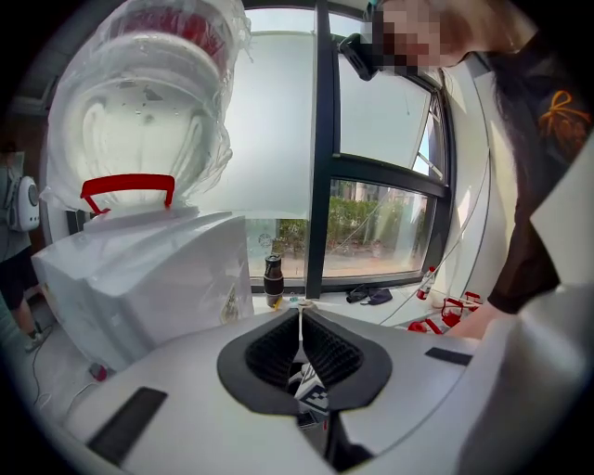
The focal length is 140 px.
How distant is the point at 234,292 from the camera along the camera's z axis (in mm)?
200

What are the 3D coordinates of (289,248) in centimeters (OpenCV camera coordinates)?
(-5.3, 4.9, 77.9)

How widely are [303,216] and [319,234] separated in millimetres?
125

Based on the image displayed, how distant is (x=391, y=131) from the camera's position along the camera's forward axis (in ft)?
1.993

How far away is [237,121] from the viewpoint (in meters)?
0.520

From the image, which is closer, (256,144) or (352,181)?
(256,144)

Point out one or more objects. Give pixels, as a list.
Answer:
- dispenser (149,277)

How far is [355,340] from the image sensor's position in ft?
0.198

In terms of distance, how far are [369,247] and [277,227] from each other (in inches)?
22.33

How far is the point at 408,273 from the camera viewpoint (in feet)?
2.815

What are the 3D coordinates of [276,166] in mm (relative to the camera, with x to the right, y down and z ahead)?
(-103, -336, 597)

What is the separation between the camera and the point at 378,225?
78.0cm

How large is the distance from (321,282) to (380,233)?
1.581 ft

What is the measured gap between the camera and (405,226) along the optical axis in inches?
31.76

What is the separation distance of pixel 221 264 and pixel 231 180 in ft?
1.934

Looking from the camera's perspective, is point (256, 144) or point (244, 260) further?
point (256, 144)

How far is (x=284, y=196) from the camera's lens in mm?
642

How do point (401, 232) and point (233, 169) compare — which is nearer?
point (233, 169)
